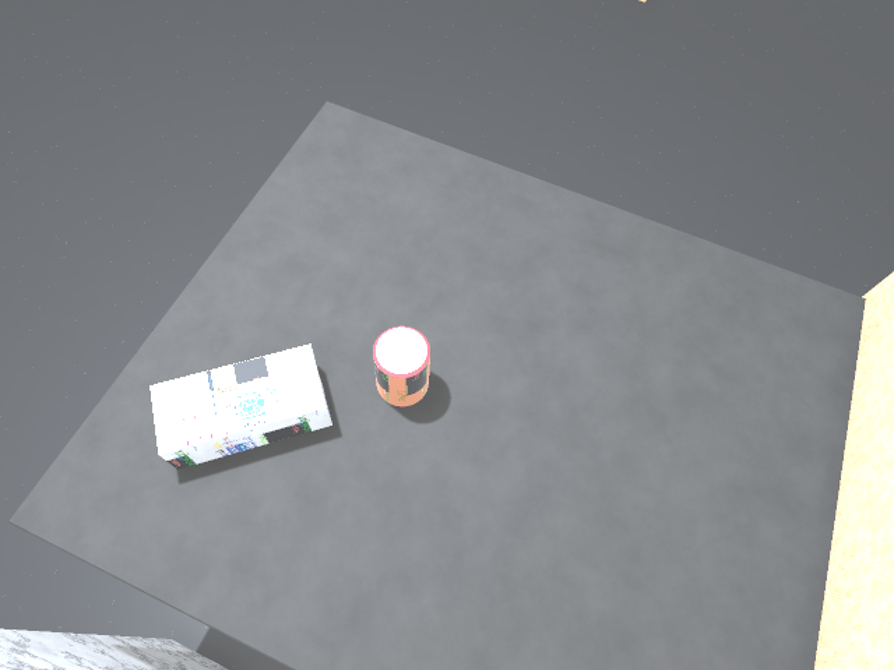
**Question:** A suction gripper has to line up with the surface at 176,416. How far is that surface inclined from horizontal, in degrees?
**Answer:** roughly 0 degrees

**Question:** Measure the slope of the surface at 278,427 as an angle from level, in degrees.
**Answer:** roughly 89 degrees

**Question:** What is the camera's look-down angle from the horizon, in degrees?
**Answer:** roughly 63 degrees

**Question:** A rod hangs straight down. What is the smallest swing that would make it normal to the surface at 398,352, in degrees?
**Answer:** roughly 0 degrees

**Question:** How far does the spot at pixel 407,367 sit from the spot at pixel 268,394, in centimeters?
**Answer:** roughly 18.3 centimetres

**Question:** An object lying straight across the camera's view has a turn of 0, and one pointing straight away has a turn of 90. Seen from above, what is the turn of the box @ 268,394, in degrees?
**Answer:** roughly 18 degrees

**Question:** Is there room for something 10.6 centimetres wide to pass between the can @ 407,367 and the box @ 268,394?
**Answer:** no

